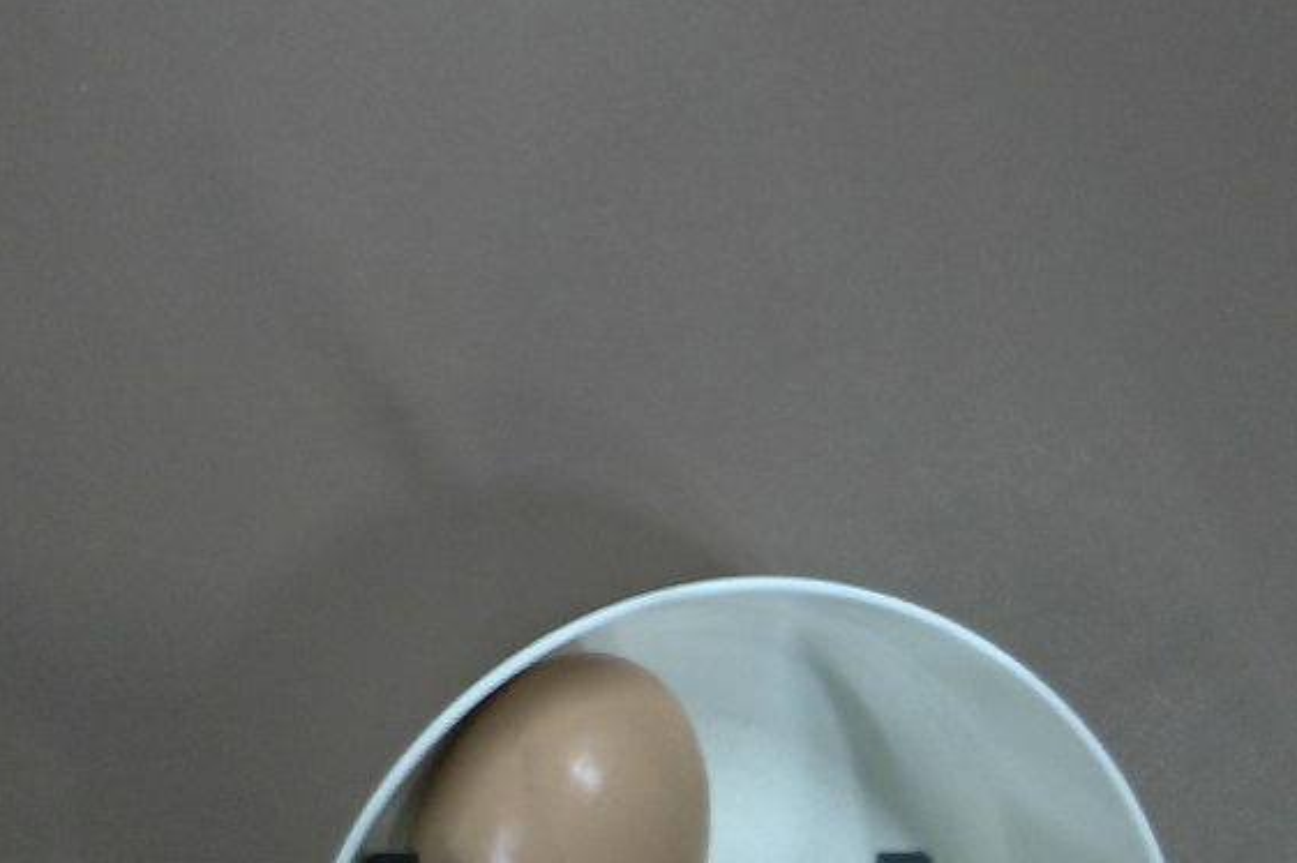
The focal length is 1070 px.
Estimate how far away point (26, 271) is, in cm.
17.8
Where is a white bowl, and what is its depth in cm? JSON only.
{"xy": [864, 730], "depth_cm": 18.3}
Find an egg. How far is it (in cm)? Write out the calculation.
Location: (578, 764)
Opposite edges: (439, 758), (700, 758)
Size in pixels = 700 − 439 = 261 px
Actual size ≈ 3.8 cm
Distance = focal length × actual size / size in pixels = 1070 × 3.8 / 261 = 15.6 cm
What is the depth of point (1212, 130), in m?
0.21
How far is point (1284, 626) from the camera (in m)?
0.20
